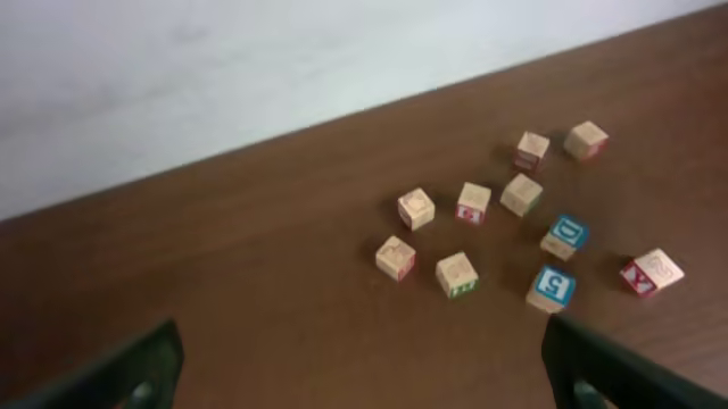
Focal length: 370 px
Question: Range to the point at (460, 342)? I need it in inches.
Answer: Somewhere near 14.2 in.

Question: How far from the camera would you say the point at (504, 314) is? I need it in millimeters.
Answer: Close to 370 mm.

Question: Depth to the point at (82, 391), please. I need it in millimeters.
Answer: It's 62 mm away.

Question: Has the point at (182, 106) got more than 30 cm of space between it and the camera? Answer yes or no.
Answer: yes

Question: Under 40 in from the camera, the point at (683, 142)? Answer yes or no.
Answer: yes

